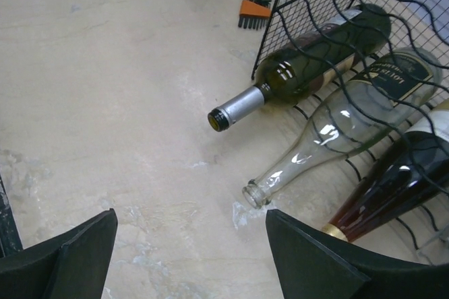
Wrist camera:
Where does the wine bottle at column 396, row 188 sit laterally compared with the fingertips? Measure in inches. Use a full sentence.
The left-right offset of the wine bottle at column 396, row 188 with respect to the end effector is 8.8 in right.
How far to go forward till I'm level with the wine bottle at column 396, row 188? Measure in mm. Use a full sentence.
In the gripper's forward direction, the gap from the tips to the wine bottle at column 396, row 188 measures 117 mm.
